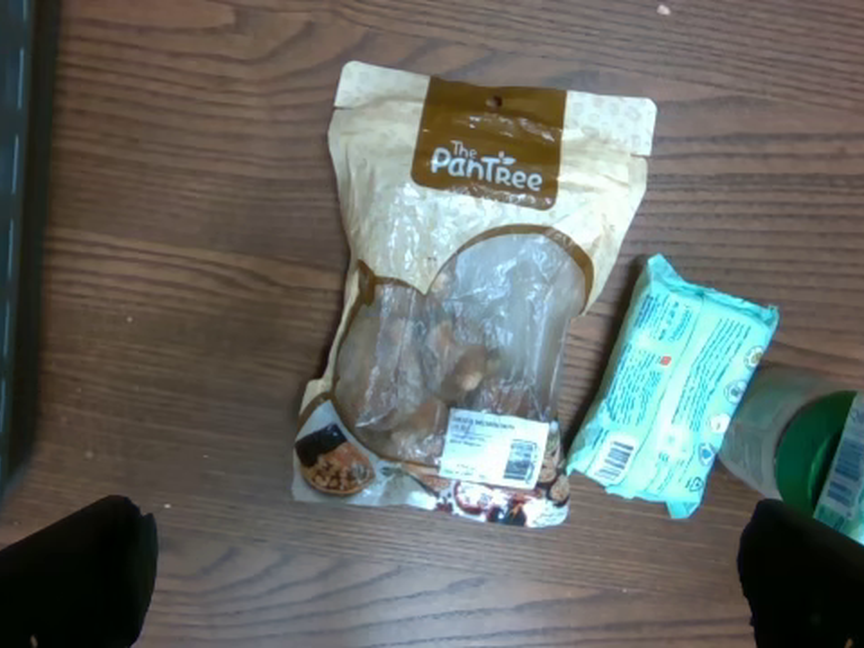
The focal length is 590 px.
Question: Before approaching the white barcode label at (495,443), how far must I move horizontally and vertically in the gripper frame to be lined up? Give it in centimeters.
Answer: 3.3cm to the right, 10.5cm down

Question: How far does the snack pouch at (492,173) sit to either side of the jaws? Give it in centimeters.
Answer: 3.0cm to the right

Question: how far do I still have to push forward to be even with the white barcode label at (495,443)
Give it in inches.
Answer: 6.3in

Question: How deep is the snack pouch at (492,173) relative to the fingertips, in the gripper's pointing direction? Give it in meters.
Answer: 0.208m

